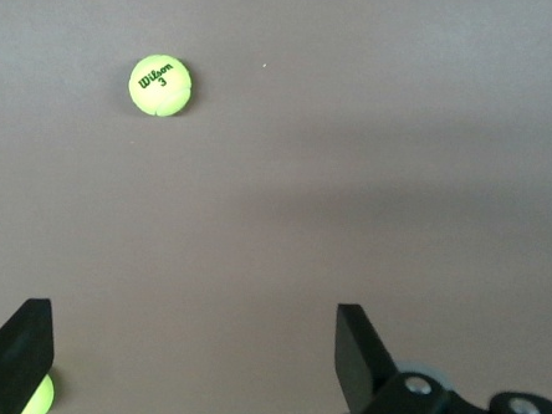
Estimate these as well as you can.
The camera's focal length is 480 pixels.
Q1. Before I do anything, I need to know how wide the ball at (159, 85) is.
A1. approximately 0.069 metres

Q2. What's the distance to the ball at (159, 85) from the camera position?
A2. approximately 0.517 metres

